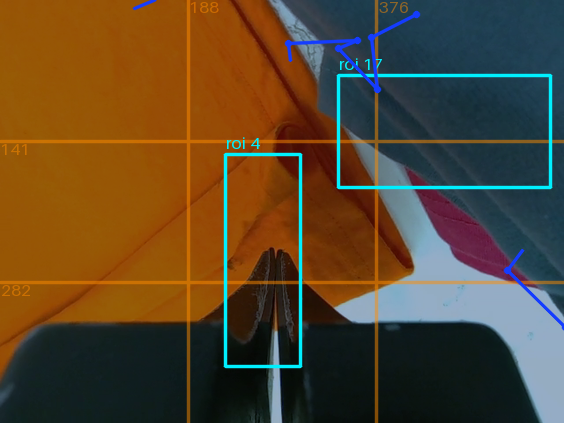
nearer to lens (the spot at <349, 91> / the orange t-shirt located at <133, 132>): the spot at <349, 91>
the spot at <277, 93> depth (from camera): 156 millimetres
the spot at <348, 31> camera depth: 53 millimetres
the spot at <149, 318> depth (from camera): 212 millimetres
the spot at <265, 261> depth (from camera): 131 millimetres
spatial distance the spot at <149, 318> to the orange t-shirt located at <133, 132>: 112 millimetres
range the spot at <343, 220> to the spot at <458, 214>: 63 millimetres
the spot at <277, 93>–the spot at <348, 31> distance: 107 millimetres
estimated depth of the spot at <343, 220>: 158 millimetres
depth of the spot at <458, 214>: 99 millimetres
